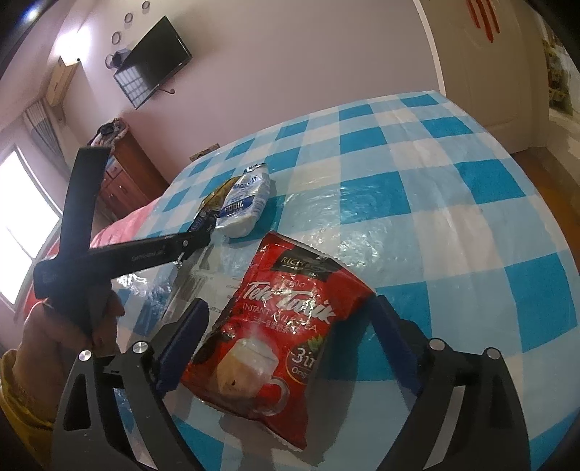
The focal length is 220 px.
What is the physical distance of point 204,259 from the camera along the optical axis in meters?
0.215

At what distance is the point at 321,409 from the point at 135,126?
2.284 m

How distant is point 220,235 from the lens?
0.231m

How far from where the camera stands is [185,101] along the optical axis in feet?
4.164

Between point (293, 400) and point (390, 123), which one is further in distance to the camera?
point (390, 123)

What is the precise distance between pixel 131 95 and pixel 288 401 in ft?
6.708

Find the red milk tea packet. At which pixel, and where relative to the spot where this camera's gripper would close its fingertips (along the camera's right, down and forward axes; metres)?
[279,326], offset (-0.007, 0.003, -0.034)

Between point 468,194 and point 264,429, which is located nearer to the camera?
point 264,429

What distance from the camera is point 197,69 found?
1.060 m

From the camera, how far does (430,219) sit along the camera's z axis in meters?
0.137

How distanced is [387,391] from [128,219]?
1205mm

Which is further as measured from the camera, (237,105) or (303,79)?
(237,105)

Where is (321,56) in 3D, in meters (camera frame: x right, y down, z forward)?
(0.164, -1.025, 0.931)

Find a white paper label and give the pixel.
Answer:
[203, 286]

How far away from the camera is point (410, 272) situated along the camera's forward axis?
0.121 metres

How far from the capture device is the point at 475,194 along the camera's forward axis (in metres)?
0.129

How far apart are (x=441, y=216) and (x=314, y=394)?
0.142 m

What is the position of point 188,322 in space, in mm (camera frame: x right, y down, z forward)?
(-46, 37, 87)

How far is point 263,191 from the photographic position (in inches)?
8.50
